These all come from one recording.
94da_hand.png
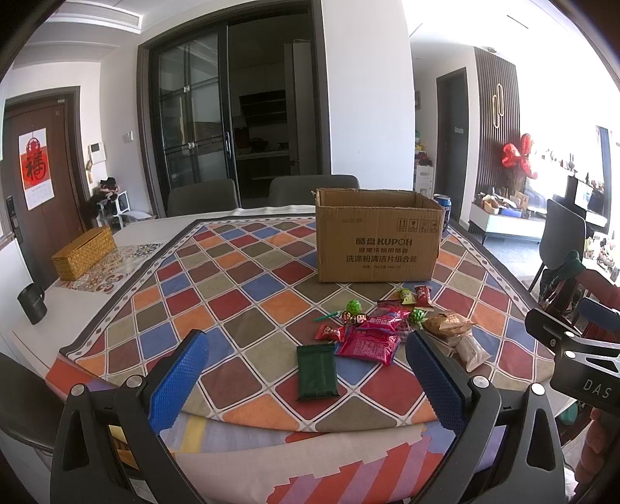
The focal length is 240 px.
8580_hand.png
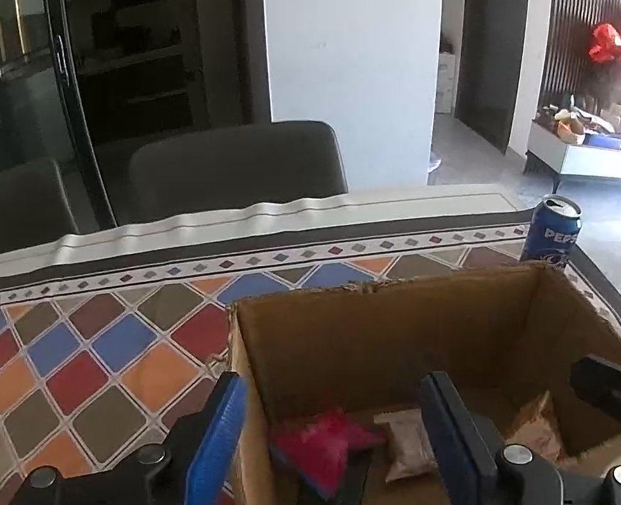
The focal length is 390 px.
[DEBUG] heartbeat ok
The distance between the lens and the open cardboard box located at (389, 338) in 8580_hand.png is 11 inches.
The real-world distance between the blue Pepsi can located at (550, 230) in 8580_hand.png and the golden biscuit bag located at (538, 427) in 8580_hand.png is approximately 10 inches.
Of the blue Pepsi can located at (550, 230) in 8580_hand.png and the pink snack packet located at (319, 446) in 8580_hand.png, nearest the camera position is the pink snack packet.
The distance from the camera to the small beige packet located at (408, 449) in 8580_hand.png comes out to 10 inches.
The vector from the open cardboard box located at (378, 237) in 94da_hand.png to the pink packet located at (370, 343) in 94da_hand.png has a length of 7 inches.
